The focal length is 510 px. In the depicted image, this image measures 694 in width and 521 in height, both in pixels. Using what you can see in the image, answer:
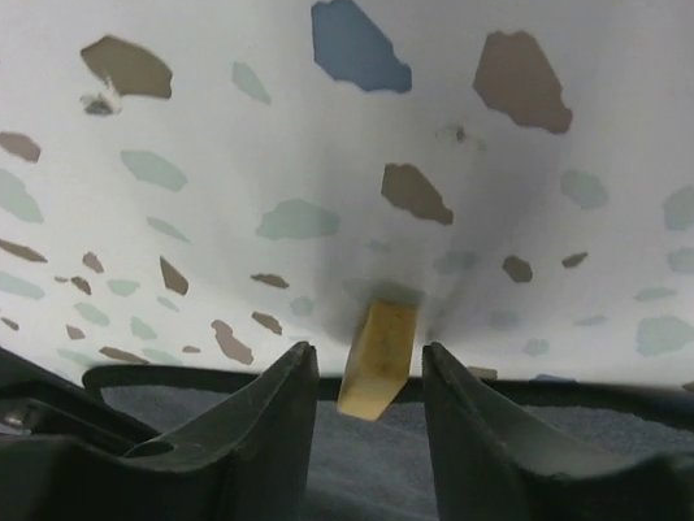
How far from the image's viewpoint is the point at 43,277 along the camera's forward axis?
167 mm

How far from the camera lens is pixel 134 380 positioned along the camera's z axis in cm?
21.8

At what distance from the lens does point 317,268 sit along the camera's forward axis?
0.431 ft

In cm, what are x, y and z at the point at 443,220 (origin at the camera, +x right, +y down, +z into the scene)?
(2.0, -0.8, 10.7)

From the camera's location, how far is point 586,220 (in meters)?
0.10

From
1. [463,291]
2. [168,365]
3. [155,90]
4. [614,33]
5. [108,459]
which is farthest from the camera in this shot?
[168,365]

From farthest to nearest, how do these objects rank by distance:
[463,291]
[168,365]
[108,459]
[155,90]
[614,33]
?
[168,365] > [463,291] > [155,90] > [614,33] > [108,459]

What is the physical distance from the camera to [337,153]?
99mm

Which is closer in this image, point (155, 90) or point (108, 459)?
point (108, 459)

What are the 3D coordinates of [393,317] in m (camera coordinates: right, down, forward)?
(0.012, 0.015, 0.135)

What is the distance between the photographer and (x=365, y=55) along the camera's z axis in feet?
0.27

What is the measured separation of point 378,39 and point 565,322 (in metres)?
0.09

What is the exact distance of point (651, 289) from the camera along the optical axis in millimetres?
110

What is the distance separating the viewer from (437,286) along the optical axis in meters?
0.13

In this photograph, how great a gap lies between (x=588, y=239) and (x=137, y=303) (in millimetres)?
136

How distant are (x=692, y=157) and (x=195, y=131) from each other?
0.09m

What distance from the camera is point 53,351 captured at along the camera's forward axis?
222 millimetres

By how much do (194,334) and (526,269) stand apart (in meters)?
0.12

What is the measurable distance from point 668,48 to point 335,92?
0.05m

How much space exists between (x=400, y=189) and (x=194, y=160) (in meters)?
0.04

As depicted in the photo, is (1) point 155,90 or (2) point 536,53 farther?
(1) point 155,90

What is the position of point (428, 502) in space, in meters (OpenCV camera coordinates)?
(0.048, 0.142, 0.290)

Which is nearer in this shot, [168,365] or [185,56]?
[185,56]
